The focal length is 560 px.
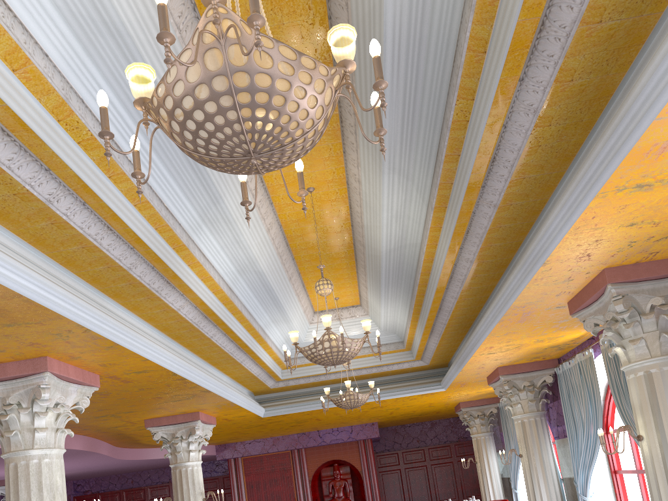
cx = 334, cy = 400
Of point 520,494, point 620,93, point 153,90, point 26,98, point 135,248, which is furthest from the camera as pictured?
point 520,494

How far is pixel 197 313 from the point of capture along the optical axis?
6.80 metres

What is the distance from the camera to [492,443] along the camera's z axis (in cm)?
1473

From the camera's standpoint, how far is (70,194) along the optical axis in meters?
3.96

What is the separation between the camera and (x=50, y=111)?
342 centimetres

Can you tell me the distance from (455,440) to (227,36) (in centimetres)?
1770

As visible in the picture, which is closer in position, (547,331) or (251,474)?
(547,331)

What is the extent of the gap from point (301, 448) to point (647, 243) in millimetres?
13075

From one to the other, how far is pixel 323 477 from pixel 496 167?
13.8m

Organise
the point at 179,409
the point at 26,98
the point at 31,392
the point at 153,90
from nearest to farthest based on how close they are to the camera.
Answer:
1. the point at 153,90
2. the point at 26,98
3. the point at 31,392
4. the point at 179,409

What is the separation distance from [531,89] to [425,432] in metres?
15.8

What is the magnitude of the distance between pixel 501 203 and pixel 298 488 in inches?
517

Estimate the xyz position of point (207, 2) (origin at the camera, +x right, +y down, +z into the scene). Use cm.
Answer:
(-40, -126, 177)

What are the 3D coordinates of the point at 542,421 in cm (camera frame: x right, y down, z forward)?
(374, 37, 1004)

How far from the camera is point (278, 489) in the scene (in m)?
17.1

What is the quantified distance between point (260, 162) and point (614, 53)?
237 centimetres

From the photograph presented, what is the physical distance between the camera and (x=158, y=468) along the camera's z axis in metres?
19.1

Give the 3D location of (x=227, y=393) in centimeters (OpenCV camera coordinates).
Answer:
(-176, -13, 922)

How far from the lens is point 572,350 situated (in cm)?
921

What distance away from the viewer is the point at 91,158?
3922 millimetres

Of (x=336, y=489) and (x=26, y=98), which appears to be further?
(x=336, y=489)

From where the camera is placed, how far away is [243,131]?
1991mm

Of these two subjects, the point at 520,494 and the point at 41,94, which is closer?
the point at 41,94
